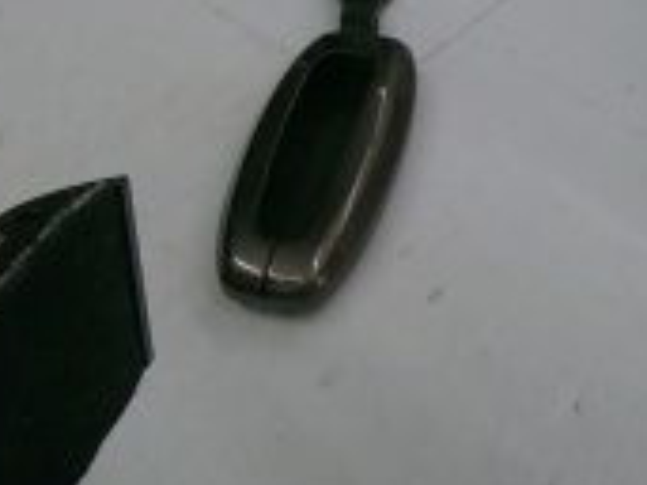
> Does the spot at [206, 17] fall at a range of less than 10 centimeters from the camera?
nope
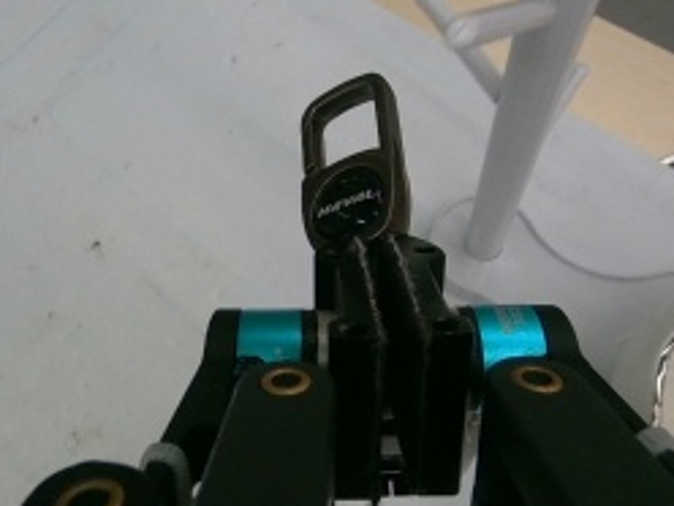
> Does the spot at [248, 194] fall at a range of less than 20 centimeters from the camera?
nope
